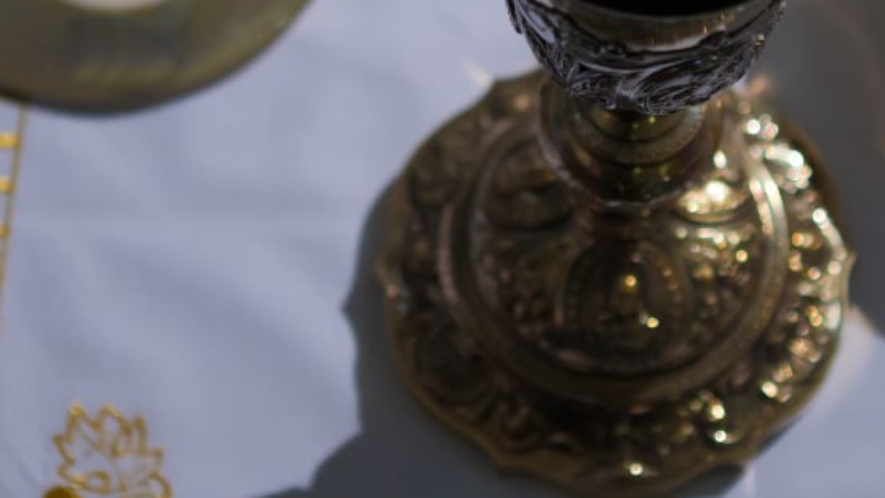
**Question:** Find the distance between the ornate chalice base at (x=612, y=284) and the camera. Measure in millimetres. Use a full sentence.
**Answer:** From where the picture was taken, the ornate chalice base at (x=612, y=284) is about 599 mm away.

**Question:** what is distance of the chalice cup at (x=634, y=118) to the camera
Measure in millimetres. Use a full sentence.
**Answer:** From the viewpoint of this photo, the chalice cup at (x=634, y=118) is 538 mm away.

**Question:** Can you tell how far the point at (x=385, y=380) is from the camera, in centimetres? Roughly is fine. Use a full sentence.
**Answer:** The range from the camera to the point at (x=385, y=380) is 60 cm.

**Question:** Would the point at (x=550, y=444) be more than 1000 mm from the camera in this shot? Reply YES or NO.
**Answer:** NO

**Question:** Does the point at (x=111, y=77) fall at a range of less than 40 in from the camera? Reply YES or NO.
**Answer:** YES

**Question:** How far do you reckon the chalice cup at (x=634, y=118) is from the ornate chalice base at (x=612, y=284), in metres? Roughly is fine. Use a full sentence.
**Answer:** As the crow flies, the chalice cup at (x=634, y=118) to the ornate chalice base at (x=612, y=284) is 0.08 m.

